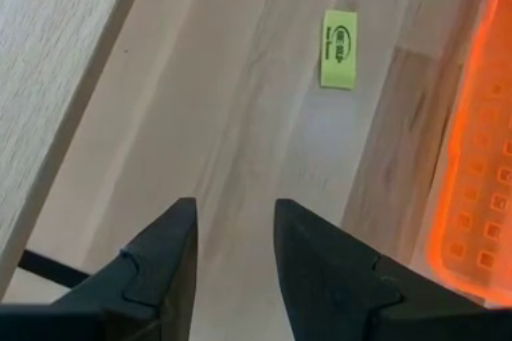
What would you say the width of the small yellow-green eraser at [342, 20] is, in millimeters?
About 21 millimeters
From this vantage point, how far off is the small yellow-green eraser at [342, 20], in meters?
About 0.281 meters
